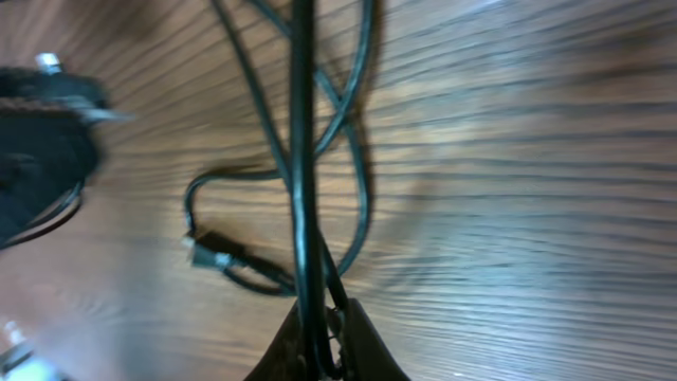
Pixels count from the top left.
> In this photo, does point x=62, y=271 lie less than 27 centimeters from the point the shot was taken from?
no
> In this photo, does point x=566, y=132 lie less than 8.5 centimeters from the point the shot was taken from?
no
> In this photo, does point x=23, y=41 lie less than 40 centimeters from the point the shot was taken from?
yes
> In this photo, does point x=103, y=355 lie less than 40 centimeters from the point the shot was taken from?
no
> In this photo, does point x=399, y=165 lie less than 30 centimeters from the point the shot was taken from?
yes
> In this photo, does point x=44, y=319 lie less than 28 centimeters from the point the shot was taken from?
no
